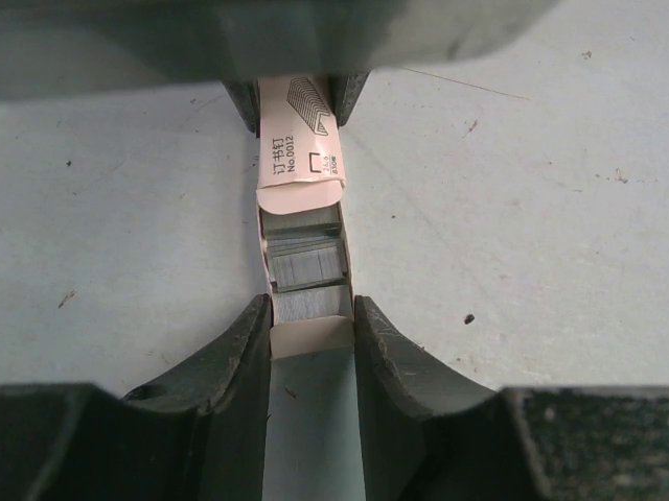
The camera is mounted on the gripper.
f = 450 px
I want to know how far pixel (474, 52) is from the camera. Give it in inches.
7.6

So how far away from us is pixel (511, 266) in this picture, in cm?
16.2

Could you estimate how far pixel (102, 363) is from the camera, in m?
0.146

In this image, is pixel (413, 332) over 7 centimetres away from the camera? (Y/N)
Y

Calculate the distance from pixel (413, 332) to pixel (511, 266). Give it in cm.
4.4

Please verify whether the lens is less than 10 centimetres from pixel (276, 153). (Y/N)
N

